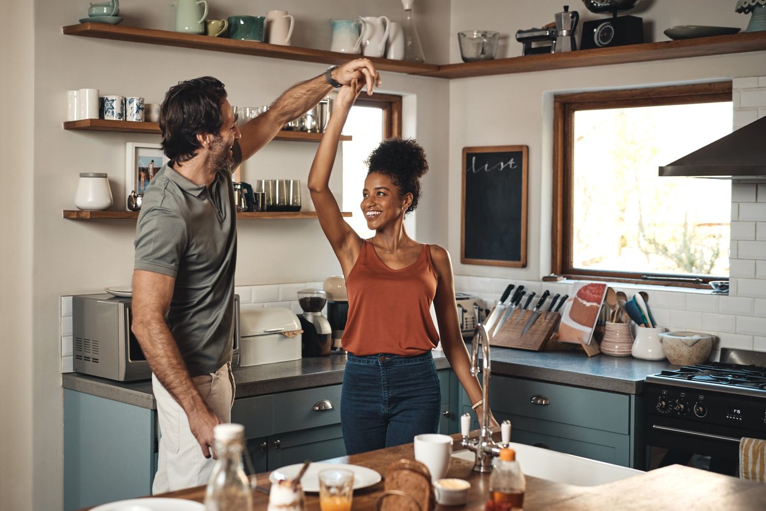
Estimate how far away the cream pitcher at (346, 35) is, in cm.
444.1
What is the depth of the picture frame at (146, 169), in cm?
378.5
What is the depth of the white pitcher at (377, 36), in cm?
455.1
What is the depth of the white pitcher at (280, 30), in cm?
417.6
